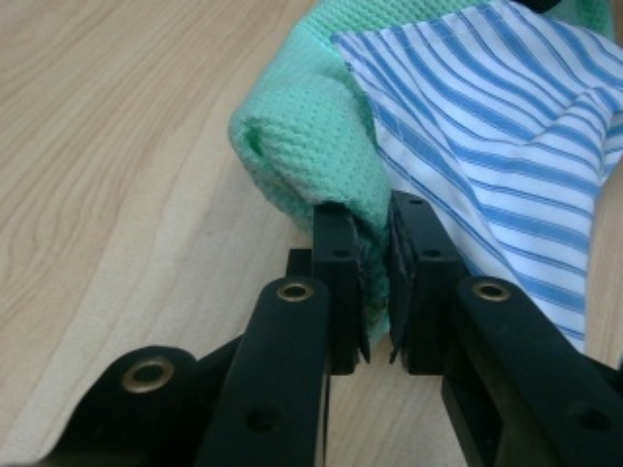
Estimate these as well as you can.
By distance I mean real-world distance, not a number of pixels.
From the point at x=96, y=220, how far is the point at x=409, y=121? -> Looks like 11.5 cm.
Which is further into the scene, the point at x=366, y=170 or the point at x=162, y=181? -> The point at x=162, y=181 is more distant.
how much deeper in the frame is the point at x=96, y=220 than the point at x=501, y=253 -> The point at x=96, y=220 is 5.3 cm farther back.
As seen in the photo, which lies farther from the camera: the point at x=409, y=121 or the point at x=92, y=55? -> Probably the point at x=92, y=55.
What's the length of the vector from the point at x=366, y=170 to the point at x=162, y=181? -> The distance is about 9.7 cm.
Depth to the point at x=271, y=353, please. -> Close to 6.1 cm.
